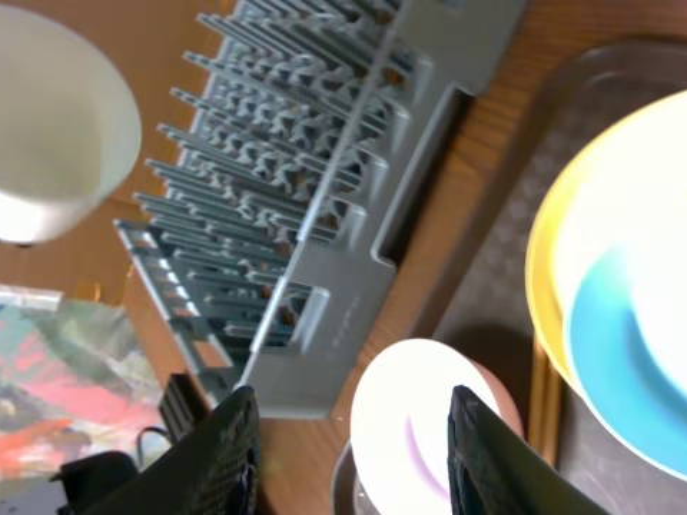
- Between the spot at pixel (369, 437) and the spot at pixel (186, 198), how far is it in centimetres? A rough figure will do.
- ~36 centimetres
- What's the depth of the spot at pixel (613, 291) in this frame in centimetres? A rough figure will do.
- ~24 centimetres
- Range to the spot at pixel (504, 192) in centimetres? A rough figure will do.
- ~33 centimetres
- So how far away from us is the spot at pixel (369, 437) in this picture in centimetres? A rough figure will do.
- ~33 centimetres
- closer one? the spot at pixel (525, 428) / the spot at pixel (317, 402)
- the spot at pixel (525, 428)
- Depth reading at the spot at pixel (186, 198) in centimetres? A rough figure will do.
- ~56 centimetres
